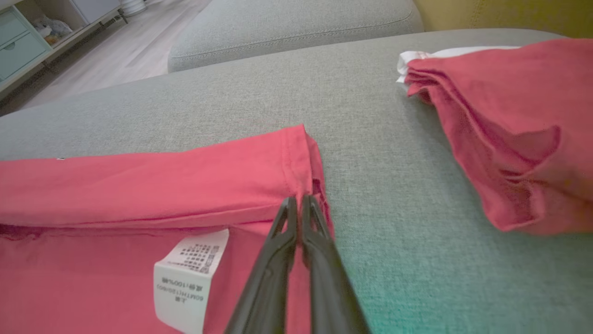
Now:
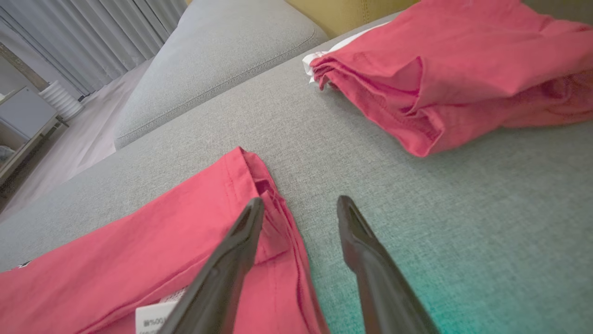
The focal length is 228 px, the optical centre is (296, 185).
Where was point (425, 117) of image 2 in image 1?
[526, 190]
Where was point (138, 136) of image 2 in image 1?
[192, 62]
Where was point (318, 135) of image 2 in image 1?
[386, 147]
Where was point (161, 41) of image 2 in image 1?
out of view
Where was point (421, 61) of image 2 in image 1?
[560, 135]
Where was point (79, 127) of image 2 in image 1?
[137, 27]
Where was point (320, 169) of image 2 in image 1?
[377, 187]
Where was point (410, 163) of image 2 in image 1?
[477, 224]
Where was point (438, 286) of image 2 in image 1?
out of view
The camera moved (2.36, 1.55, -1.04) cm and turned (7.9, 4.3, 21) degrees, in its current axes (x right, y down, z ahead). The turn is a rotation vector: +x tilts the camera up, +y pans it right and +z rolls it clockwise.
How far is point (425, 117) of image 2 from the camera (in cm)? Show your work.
Same point in image 1: (526, 190)
Lens distortion: too large to triangulate
Depth by eye ≈ 11.4 cm
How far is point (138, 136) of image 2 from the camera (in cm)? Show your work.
Same point in image 1: (192, 62)
Lens distortion: small
Corrected for the turn = (192, 62) rotated by (-7.9, -4.3, -21) degrees = (145, 142)
Parallax in x = 145 - 138 = 7 px, too small to triangulate
Depth by eye ≈ 48.8 cm
